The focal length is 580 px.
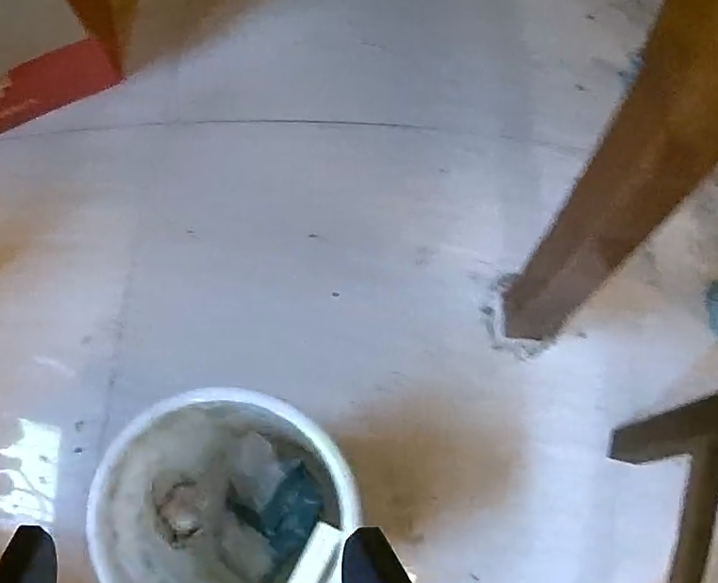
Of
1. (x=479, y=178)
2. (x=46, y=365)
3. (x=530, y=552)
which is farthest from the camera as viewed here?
(x=479, y=178)

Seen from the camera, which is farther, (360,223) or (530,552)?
(360,223)

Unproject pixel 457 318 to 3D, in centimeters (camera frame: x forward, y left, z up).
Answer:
(56.4, -9.6, -2.4)

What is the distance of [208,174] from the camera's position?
0.616 m

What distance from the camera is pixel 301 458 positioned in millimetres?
428

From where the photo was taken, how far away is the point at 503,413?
0.534m

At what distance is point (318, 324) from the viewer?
0.559 metres

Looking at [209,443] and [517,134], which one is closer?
[209,443]

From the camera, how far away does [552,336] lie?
0.546 metres

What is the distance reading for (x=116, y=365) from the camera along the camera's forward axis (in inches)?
21.42

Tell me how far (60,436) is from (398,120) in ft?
1.644

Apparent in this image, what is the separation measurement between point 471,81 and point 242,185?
0.302m

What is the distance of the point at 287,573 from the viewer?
41.7 centimetres

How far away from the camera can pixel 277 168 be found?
618 mm

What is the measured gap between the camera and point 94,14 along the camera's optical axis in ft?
1.949

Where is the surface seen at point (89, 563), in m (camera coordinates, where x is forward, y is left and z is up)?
(0.475, 0.256, -0.265)

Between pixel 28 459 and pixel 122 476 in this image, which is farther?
pixel 28 459

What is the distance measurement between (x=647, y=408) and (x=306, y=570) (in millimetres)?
389

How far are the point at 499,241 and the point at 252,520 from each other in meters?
0.364

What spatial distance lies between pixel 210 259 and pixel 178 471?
0.237 m

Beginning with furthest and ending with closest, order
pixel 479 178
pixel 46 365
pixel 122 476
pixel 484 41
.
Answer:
pixel 484 41
pixel 479 178
pixel 46 365
pixel 122 476

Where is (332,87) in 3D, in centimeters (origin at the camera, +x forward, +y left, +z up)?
(65.5, 1.9, 23.9)

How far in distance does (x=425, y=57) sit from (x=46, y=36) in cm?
43.4
